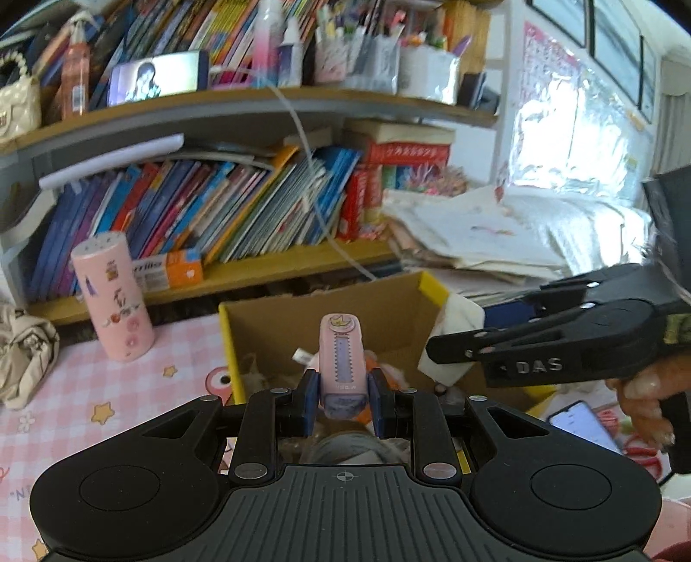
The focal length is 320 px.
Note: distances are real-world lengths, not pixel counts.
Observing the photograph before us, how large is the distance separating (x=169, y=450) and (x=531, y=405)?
0.839ft

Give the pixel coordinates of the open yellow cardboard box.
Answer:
(328, 308)

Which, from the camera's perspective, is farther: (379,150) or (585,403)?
(379,150)

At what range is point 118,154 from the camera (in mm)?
296

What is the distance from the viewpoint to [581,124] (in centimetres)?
109.3

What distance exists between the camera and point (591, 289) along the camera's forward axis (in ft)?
0.493

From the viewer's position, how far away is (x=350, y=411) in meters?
0.142

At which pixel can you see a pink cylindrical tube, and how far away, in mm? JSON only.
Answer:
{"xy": [113, 298], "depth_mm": 325}

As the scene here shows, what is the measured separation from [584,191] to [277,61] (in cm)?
173.6

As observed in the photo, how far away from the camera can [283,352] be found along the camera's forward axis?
13.76 inches

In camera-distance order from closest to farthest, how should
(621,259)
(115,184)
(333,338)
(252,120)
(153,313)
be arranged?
(333,338), (115,184), (153,313), (252,120), (621,259)

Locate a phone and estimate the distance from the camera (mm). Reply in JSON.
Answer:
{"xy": [581, 424], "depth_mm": 302}

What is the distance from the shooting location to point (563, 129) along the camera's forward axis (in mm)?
1056

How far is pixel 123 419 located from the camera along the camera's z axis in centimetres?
29.3

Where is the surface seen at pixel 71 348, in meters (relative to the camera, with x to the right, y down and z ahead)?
(-0.439, 0.079, 0.369)

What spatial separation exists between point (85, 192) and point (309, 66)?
421 mm

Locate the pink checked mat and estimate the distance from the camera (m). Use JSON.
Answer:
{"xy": [130, 389], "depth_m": 0.332}

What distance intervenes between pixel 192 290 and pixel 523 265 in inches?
20.19

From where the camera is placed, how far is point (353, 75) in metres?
0.386

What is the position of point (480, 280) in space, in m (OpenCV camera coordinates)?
(0.212, -0.029, 0.485)

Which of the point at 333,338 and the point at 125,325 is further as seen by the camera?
the point at 125,325

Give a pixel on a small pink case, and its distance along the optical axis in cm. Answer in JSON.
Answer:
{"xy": [341, 359], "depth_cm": 15.7}
